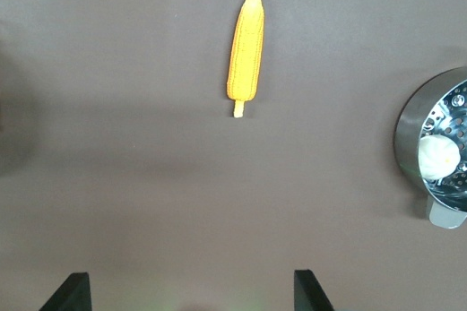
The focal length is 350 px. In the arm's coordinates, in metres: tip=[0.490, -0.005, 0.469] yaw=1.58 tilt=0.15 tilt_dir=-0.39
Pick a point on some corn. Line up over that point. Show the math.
Corn: pixel (248, 35)
Where the gripper would land: (222, 117)
Gap right in the picture ~ 0.042 m
Gap up in the picture ~ 0.136 m
Picture right, in the arm's axes = (cos(yaw), sin(yaw)) = (cos(1.58), sin(1.58)) = (-0.009, 1.000)
Picture up, in the arm's axes = (-sin(yaw), cos(yaw)) = (-1.000, -0.009)
Move = gap right * picture right + gap up * picture up = 0.042 * (-0.009, 1.000) + 0.136 * (-1.000, -0.009) = (-0.136, 0.041) m
Goal = tip + move = (0.490, -0.005) + (-0.136, 0.041) = (0.354, 0.036) m
Distance to move = sqrt((-0.136)**2 + 0.041**2) = 0.142 m
Lined up before moving (within 0.02 m)? 0.142 >= 0.02, so no
